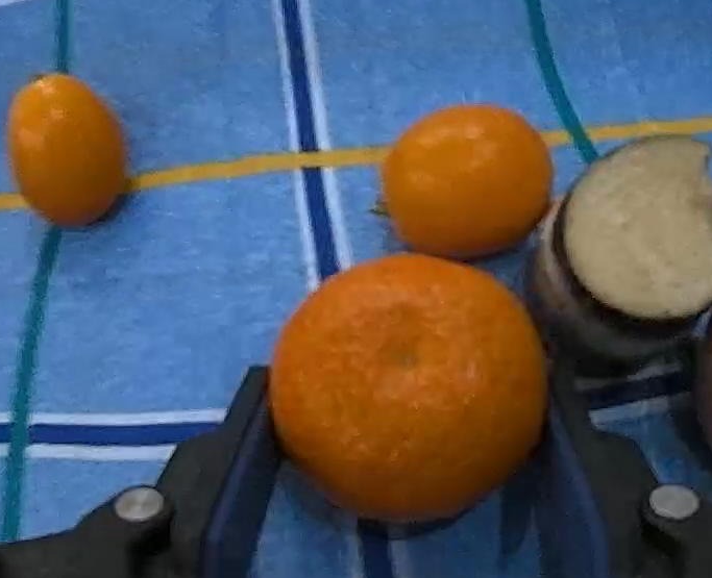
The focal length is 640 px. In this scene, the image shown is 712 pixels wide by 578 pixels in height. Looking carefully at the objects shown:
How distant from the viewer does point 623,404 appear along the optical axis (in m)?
0.13

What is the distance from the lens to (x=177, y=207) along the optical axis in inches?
6.80

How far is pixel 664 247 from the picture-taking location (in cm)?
10.9

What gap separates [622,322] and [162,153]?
0.14 meters

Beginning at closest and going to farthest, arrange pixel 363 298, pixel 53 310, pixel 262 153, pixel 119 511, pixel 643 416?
pixel 119 511
pixel 363 298
pixel 643 416
pixel 53 310
pixel 262 153

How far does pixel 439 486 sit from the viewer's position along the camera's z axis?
9.6cm

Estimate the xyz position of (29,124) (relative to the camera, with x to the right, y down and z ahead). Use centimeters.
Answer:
(-8.8, -4.1, 15.0)

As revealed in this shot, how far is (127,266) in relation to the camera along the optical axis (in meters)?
0.16

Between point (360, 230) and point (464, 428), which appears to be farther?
point (360, 230)

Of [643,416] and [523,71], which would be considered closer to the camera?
[643,416]

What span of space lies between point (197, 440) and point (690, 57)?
0.20 metres

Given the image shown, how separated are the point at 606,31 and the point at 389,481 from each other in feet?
0.54

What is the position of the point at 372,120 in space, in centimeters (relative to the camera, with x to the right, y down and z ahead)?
(0.5, -5.0, 18.3)

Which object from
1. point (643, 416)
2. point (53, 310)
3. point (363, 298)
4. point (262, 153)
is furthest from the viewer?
point (262, 153)

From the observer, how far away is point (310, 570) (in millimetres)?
113

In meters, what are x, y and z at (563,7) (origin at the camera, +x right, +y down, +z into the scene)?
(0.067, -0.091, 0.186)

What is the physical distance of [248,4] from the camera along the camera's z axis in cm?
18.8

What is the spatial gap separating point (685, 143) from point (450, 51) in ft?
0.32

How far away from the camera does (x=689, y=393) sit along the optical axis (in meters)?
0.13

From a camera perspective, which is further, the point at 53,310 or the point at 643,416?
the point at 53,310

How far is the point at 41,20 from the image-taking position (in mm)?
187

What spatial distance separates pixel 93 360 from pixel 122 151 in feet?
0.20

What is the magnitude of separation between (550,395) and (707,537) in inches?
1.67
